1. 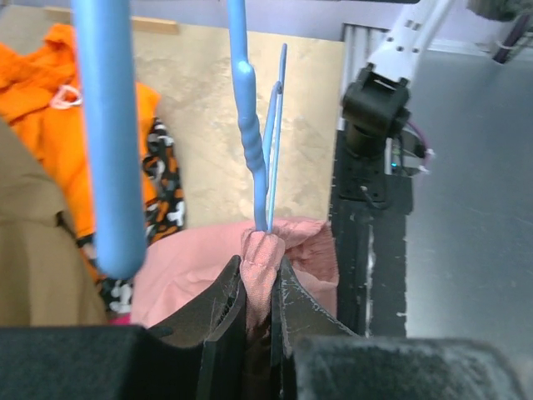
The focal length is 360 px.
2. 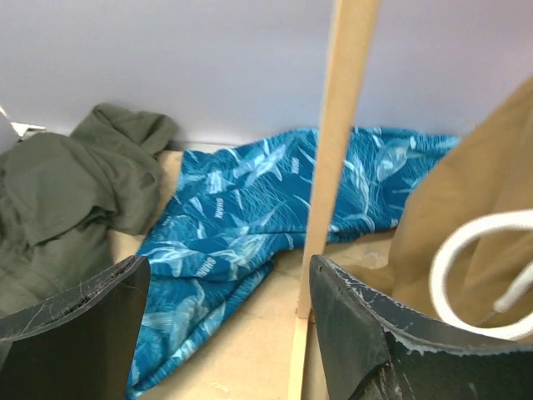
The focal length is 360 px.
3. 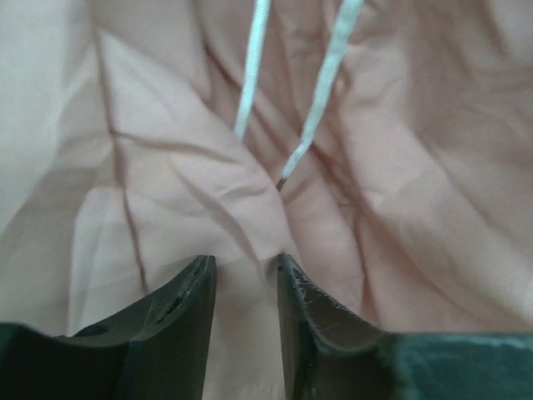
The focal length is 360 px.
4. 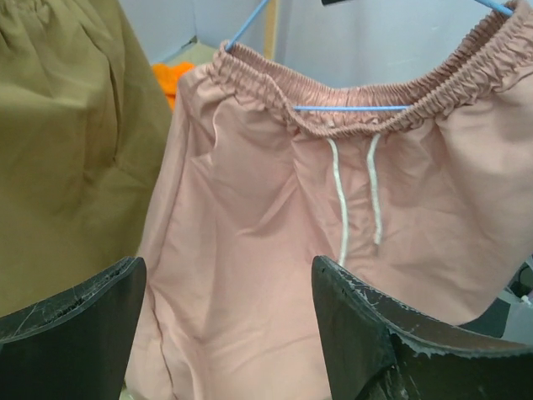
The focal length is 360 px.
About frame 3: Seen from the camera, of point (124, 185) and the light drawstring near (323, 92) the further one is the light drawstring near (323, 92).
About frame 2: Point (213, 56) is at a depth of 45.0 cm.
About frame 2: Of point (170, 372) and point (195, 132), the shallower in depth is point (170, 372).
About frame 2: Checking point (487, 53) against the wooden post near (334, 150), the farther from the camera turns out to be point (487, 53).
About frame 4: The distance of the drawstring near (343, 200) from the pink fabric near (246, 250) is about 15.2 cm.
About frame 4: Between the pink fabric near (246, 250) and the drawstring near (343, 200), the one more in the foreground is the drawstring.
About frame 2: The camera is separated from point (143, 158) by 49.0 cm.
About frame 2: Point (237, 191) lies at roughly 41.9 cm from the camera.
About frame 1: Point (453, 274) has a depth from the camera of 47.0 cm.
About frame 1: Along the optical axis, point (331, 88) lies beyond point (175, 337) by 57.4 cm.
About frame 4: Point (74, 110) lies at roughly 28.8 cm from the camera.
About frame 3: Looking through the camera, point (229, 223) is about 13.0 cm away.
